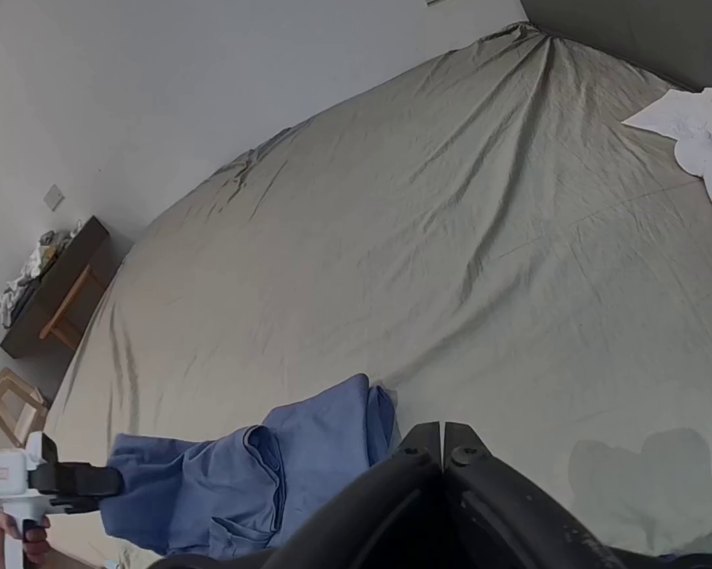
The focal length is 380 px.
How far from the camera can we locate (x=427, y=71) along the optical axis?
1122 mm

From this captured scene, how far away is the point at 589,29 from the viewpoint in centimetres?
64.1

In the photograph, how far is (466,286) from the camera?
1.392 feet

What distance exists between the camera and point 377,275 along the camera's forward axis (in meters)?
0.53

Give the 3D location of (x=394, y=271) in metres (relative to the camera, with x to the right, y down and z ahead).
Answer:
(0.052, -0.018, 0.515)

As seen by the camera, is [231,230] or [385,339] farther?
[231,230]

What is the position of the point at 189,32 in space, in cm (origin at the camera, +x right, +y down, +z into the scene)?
(-71.1, -93.9, 118.5)

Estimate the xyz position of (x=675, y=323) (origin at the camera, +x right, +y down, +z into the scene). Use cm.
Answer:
(28.2, 4.0, 25.1)

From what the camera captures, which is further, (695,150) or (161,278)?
(161,278)

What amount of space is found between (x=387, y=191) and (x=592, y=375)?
497 millimetres

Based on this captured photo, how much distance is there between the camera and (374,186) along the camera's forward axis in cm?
71.4

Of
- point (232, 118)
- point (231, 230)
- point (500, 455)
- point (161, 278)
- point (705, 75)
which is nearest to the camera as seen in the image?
point (500, 455)

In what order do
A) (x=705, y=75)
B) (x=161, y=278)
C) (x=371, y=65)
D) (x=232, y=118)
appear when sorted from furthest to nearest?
(x=232, y=118) → (x=371, y=65) → (x=161, y=278) → (x=705, y=75)

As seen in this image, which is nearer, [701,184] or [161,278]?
[701,184]

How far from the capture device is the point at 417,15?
1115 mm

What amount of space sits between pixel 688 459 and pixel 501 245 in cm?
32.0

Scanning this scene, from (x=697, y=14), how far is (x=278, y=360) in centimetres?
80.0

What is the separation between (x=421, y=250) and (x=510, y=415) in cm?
27.2

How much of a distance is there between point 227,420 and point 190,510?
0.14 m

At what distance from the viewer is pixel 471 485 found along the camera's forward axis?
0.07 m

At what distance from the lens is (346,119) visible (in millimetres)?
1155

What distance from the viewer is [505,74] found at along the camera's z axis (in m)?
0.79

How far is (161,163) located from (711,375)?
76.25 inches
